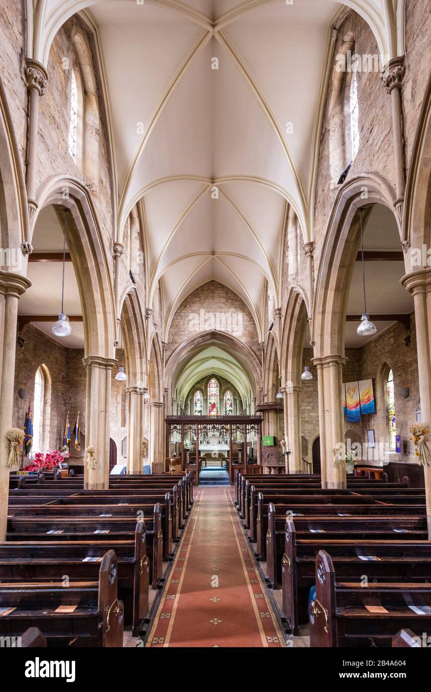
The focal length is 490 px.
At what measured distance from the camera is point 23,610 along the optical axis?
3637 millimetres

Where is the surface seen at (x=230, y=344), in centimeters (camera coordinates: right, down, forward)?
(80, -7, 2605)

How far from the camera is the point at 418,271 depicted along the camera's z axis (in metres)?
6.76

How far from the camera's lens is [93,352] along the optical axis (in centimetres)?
1207

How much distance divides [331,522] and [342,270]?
276 inches

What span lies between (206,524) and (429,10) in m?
10.7

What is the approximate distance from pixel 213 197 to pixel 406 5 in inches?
444

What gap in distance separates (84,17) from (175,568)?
10811mm

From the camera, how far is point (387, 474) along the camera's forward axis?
18.3m

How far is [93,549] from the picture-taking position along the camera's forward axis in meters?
5.18

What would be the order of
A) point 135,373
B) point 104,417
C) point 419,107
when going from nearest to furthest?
point 419,107
point 104,417
point 135,373

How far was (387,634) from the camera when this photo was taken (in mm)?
3572

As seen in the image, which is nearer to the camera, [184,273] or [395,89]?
[395,89]

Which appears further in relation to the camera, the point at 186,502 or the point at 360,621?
the point at 186,502

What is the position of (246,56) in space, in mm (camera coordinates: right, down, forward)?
(726, -6756, 11469)

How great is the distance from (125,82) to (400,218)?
793 centimetres

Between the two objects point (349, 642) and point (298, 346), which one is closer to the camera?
point (349, 642)

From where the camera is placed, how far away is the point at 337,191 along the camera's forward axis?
10500 millimetres

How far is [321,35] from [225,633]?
11585 mm

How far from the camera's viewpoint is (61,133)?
354 inches

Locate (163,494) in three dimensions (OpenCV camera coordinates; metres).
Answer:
(-1.01, 2.92, 9.67)

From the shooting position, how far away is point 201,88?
12969mm

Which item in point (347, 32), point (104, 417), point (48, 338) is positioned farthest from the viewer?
point (48, 338)
